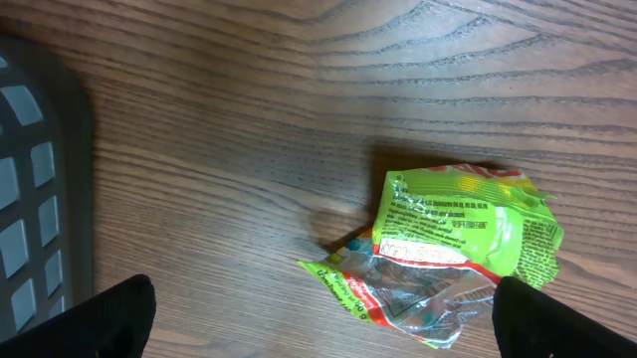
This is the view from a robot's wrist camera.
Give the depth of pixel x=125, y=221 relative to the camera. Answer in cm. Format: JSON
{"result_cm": 23.7}
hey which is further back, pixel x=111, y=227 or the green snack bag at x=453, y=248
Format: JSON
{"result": "pixel x=111, y=227"}
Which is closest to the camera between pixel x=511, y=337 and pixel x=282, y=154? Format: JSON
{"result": "pixel x=511, y=337"}
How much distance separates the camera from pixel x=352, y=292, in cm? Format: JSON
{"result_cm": 20.3}
